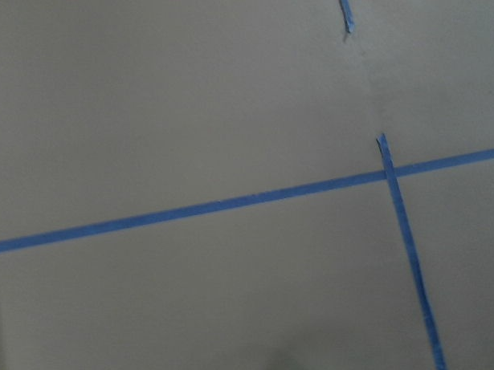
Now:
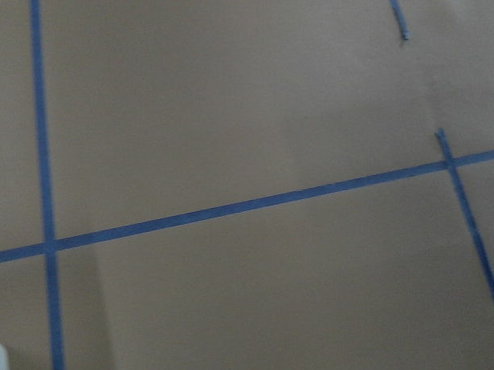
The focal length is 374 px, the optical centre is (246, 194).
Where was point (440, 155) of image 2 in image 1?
[380, 164]
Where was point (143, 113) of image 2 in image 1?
[51, 113]
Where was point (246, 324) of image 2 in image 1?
[149, 347]
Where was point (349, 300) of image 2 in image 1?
[265, 322]
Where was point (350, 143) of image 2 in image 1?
[280, 149]
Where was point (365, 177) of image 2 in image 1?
[293, 187]
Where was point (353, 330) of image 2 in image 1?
[266, 354]
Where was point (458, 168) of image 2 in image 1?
[398, 178]
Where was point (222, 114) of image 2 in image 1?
[139, 115]
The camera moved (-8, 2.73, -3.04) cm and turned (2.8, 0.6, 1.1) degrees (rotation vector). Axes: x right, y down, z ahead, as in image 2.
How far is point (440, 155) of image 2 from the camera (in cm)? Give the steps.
Same point in image 1: (380, 164)
Lens distortion: small
With the camera's turn undone = (380, 164) rotated by (-2.8, -0.6, -1.1) degrees = (375, 180)
Disparity in x = 375 − 440 = -65 px
Pixels from centre = 375 − 246 = 129 px
Depth = (focal length × move right − pixels from centre × move ahead) ÷ disparity = (374 × (-8) − 129 × (-3.04)) ÷ (-65) = (-2992 − (-392.16)) ÷ (-65) = -2599.84 ÷ (-65) = 40.0 cm
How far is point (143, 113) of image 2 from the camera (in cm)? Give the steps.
Same point in image 1: (51, 113)
Lens distortion: small
With the camera's turn undone = (51, 113) rotated by (-2.8, -0.6, -1.1) degrees = (46, 135)
Disparity in x = 46 − 143 = -97 px
Pixels from centre = 46 − 246 = -200 px
Depth = (focal length × move right − pixels from centre × move ahead) ÷ disparity = (374 × (-8) − (-200) × (-3.04)) ÷ (-97) = (-2992 − 608) ÷ (-97) = -3600 ÷ (-97) = 37.1 cm
